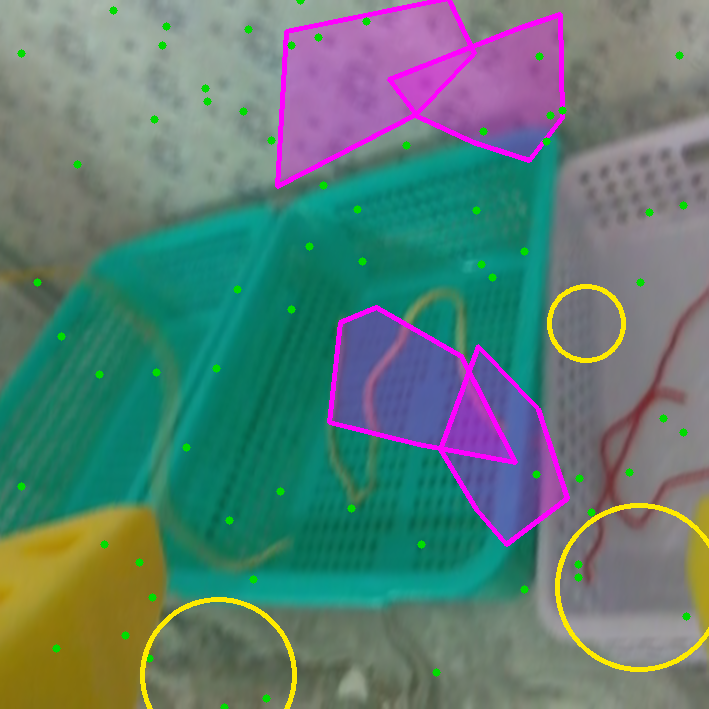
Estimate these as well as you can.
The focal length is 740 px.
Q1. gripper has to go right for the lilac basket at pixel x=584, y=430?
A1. Yes

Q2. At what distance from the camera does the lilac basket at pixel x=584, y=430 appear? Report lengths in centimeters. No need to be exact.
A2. About 43 centimetres

